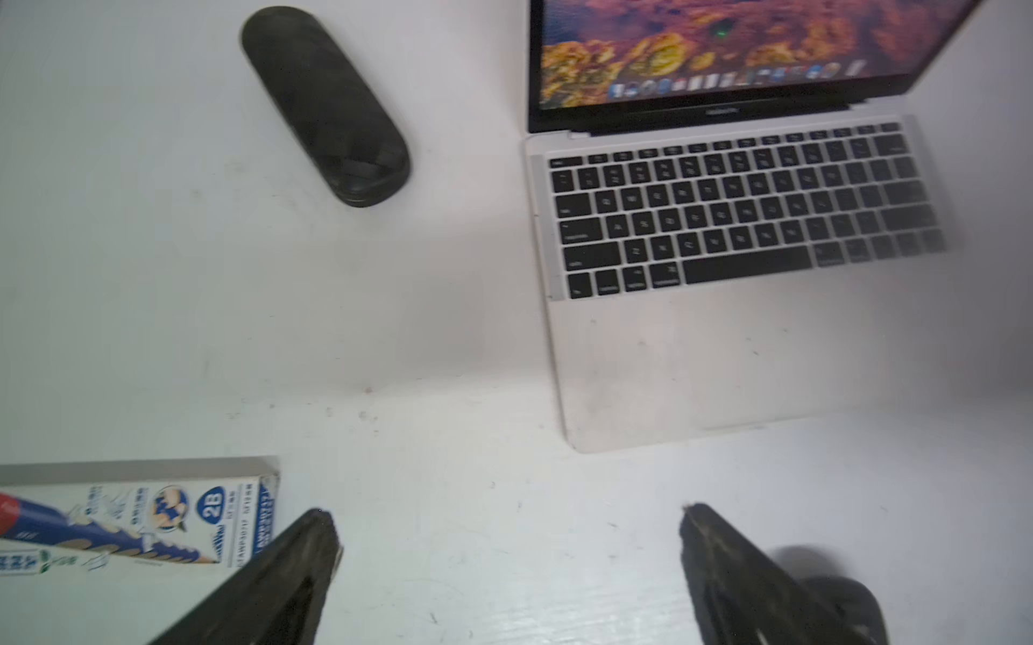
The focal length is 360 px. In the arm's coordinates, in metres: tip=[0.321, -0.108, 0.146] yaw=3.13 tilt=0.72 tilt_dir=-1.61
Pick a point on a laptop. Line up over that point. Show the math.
Laptop: at (727, 224)
Where the gripper would land: (506, 460)
Error right in the image ≈ 0.158 m
Error up in the image ≈ 0.149 m
Image right, in the arm's axes = (cos(yaw), sin(yaw)) = (cos(3.13), sin(3.13)) = (-1.000, 0.012)
Image up, in the arm's axes = (-sin(yaw), cos(yaw)) = (-0.012, -1.000)
Move = error right × image right + error up × image up = 0.158 × (-1.000, 0.012) + 0.149 × (-0.012, -1.000) = (-0.160, -0.147) m
Goal = tip + move = (0.321, -0.108) + (-0.160, -0.147) = (0.161, -0.255) m
Distance to move = √((-0.160)² + (-0.147)²) = 0.217 m
Already lined up (within 0.02 m)? 0.217 ≥ 0.02, so no
